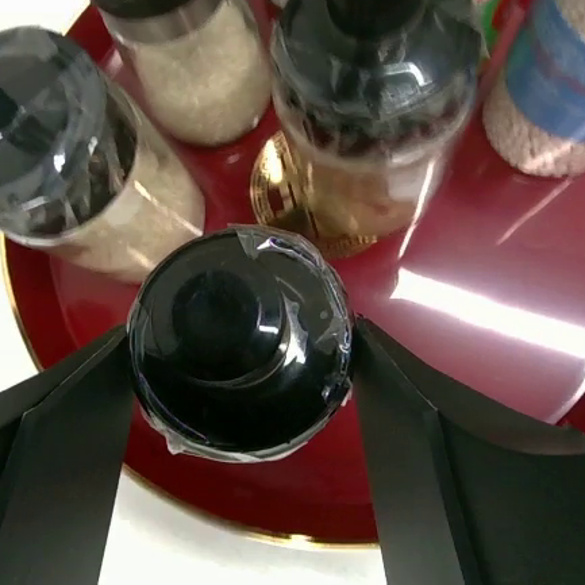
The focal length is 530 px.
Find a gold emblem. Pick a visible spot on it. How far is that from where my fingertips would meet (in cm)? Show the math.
Where the fingertips would meet: at (243, 334), depth ≈ 14.9 cm
Gold emblem: at (278, 206), depth ≈ 25.0 cm
Forward = object depth - fingertip depth = 25.0 - 14.9 = 10.1 cm
Right of the fingertips ≈ 1.3 cm
Down from the fingertips ≈ -4.7 cm
Total distance = sqrt(forward^2 + right^2 + down^2) = sqrt(10.1^2 + 1.3^2 + (-4.7)^2) = 11.2 cm
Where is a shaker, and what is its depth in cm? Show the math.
Pixel: (377, 37)
Edges: (274, 86), (476, 86)
Span in pixels = 476 - 274 = 202 px
Actual span ≈ 5.5 cm
Depth = focal length * actual span / span in pixels = 530 * 5.5 / 202 = 14.4 cm
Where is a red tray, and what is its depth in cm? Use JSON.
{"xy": [543, 291], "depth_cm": 22.5}
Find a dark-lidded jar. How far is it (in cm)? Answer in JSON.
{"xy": [99, 193], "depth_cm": 16.0}
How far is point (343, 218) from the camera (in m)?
0.216
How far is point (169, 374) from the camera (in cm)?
12.2
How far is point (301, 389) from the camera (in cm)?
12.1
